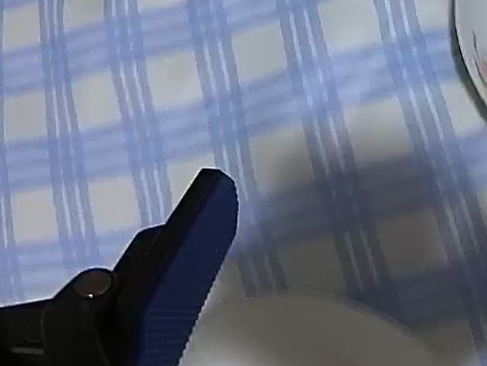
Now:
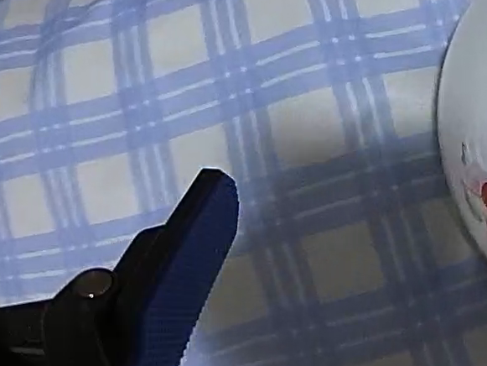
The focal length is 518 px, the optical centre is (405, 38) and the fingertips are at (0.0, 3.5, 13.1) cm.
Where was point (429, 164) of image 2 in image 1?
[448, 49]
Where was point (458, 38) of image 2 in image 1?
out of view
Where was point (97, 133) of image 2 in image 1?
[166, 32]
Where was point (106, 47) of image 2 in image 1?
out of view
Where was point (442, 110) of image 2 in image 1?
[458, 11]
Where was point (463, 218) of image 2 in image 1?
[477, 90]
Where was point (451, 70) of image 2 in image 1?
out of view
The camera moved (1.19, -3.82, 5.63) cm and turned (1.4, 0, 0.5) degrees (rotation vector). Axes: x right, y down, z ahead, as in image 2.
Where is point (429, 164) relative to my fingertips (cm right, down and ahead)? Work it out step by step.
Match in image 1: (448, 49)
Lens distortion: small
With the camera's turn undone = (448, 49) rotated by (-1.4, 0, -0.5) degrees = (448, 61)
Shift in y = 61 − 164 = -103 px
Pixels from centre = 61 − 38 = 23 px
Depth = (focal length × move down − pixels from centre × move ahead) / shift = (518 × (-3.82) − 23 × 5.63) / (-103) = (-1978.76 − 129.49) / (-103) = -2108.25 / (-103) = 20.5 cm
Right of the camera = (x − centre x) × depth / focal length = (429 − 405) × 20.5 / 518 = 0.9 cm
Down from the camera = (y − centre y) × depth / focal length = (164 − 38) × 20.5 / 518 = 5.0 cm
From the fingertips = (right, down, depth) − fingertips = (0.9, 5.0, 20.5) − (0.0, 3.5, 13.1) = (0.9, 1.5, 7.4) cm
Between the fingers? no
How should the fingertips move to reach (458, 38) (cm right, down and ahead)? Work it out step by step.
Match in image 1: out of view, so can't triangulate
Depth ≈ 21.9 cm
Right of the camera = (x − centre x) × depth / focal length = (458 − 405) × 21.9 / 518 = 2.2 cm
Down from the camera = (y − centre y) × depth / focal length = (38 − 38) × 21.9 / 518 = 0.0 cm
From the fingertips = (right, down, depth) − fingertips = (2.2, 0.0, 21.9) − (0.0, 3.5, 13.1) = (2.2, -3.5, 8.8) cm
Between the fingers? no
